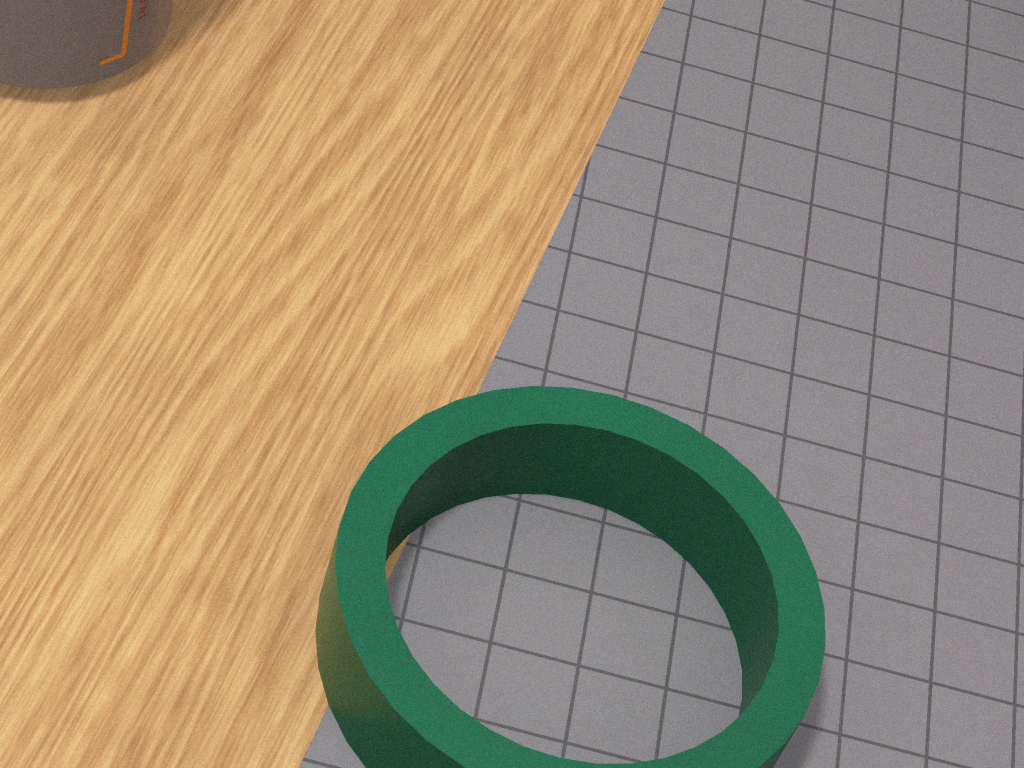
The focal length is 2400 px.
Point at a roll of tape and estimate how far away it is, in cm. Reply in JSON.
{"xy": [596, 470], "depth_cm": 48.6}
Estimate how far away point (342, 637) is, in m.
0.44
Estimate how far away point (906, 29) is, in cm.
61.1
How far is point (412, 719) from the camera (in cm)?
42.5
